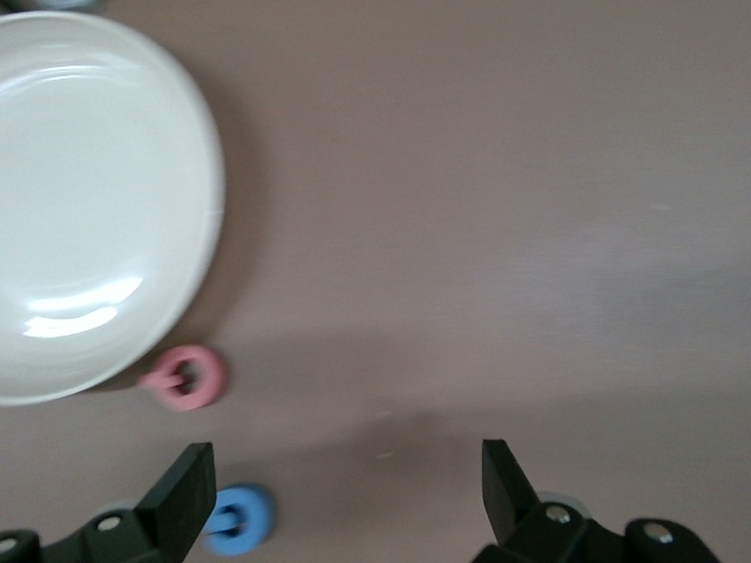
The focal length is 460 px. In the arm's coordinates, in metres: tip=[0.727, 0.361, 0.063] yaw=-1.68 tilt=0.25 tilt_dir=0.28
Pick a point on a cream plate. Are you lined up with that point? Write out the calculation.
Cream plate: pixel (113, 184)
Going straight down, the gripper lands at: (367, 417)
Offset right in the image: about -0.137 m
Offset up in the image: about 0.123 m
Image right, in the arm's axes = (cos(yaw), sin(yaw)) = (cos(-1.68), sin(-1.68)) = (-0.109, -0.994)
Image up, in the arm's axes = (-sin(yaw), cos(yaw)) = (0.994, -0.109)
Move = offset right * image right + offset up * image up = -0.137 * (-0.109, -0.994) + 0.123 * (0.994, -0.109) = (0.137, 0.123) m
New position = tip + move = (0.727, 0.361) + (0.137, 0.123) = (0.864, 0.484) m
Distance to move = sqrt(0.137^2 + 0.123^2) = 0.184 m
Lined up (within 0.02 m)? 0.184 >= 0.02, so no
